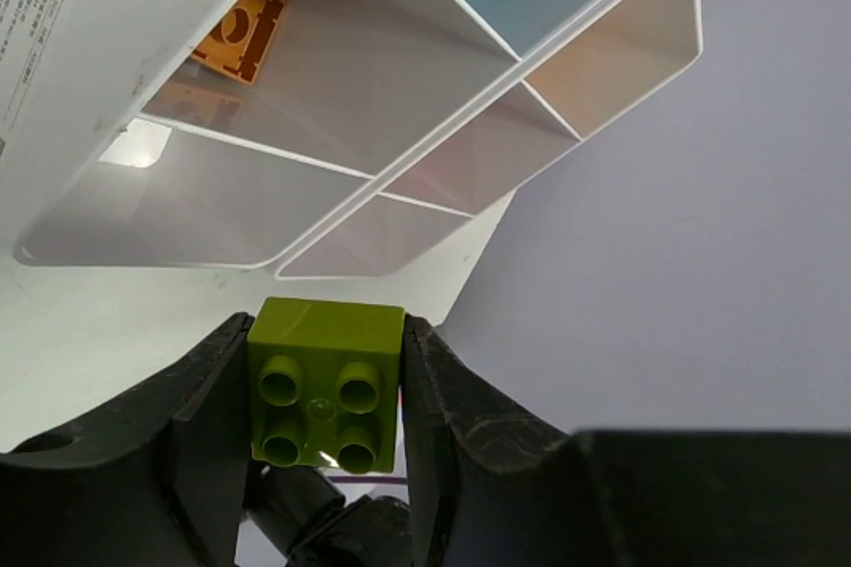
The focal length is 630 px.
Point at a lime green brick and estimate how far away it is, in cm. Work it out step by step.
Location: (327, 384)
Edges: (316, 466), (327, 301)
Span in the image = sqrt((327 - 316)^2 + (466 - 301)^2) = 165 px
True span: about 3.6 cm
Depth = focal length * true span / span in the image = 630 * 3.6 / 165 = 13.7 cm
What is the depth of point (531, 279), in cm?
65.0
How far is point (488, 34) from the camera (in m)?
0.16
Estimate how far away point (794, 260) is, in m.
0.52
